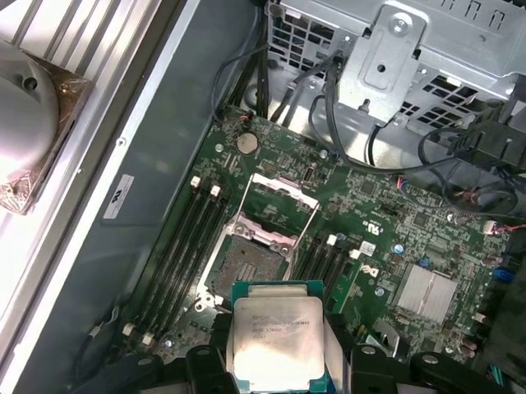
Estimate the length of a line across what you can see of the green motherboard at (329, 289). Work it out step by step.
True size ≈ 30.9 cm
Edge pixels: (168, 218), (473, 353)
Size in the image = √((473 - 168)² + (353 - 218)²) = 334 px
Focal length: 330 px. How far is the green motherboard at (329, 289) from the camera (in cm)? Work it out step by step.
Distance = focal length × true size / size in the image = 330 × 30.9 / 334 = 30.5 cm
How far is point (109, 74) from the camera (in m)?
0.347
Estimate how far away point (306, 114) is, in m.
0.333
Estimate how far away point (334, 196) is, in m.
0.312
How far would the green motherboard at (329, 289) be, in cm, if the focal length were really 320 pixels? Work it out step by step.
Distance = focal length × true size / size in the image = 320 × 30.9 / 334 = 29.6 cm
